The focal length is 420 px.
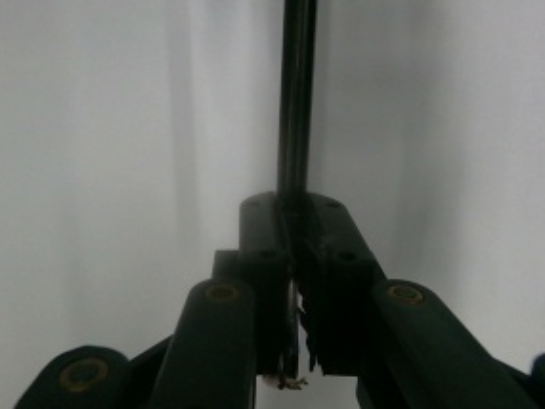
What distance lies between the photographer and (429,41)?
16.3 cm

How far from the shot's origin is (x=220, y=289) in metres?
0.072

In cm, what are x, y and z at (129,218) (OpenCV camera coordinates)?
(-5.4, 0.5, 15.4)

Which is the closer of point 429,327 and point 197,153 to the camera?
point 429,327

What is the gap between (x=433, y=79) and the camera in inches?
6.52

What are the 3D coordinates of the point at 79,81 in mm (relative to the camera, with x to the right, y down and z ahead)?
(-68, -44, 143)

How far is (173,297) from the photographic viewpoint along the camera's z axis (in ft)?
0.530

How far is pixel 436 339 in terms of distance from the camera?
0.202 feet

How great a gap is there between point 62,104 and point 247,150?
2.69 inches

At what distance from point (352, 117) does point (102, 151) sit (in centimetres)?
9.5

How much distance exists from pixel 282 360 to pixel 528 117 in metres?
0.152

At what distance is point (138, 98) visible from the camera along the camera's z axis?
0.148m

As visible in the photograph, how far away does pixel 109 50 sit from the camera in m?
0.143

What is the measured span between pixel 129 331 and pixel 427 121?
0.473 feet

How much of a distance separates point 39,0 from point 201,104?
64mm

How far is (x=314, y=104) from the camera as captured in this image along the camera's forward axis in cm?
15.9

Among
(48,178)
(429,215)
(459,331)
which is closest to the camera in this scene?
(459,331)

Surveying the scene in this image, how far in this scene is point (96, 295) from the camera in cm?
15.6

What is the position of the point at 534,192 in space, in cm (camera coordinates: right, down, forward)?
(11.0, -0.5, 18.1)

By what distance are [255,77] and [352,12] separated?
0.143ft

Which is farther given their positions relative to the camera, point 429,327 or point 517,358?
point 517,358

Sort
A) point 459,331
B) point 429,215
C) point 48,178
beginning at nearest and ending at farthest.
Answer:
point 459,331 < point 48,178 < point 429,215

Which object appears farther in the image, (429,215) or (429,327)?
(429,215)
